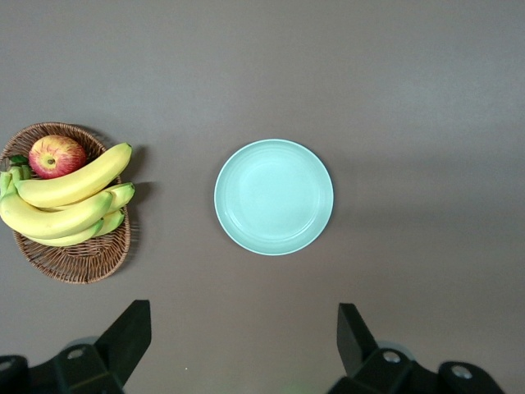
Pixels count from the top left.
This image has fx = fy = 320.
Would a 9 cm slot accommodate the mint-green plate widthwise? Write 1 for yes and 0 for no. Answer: 0
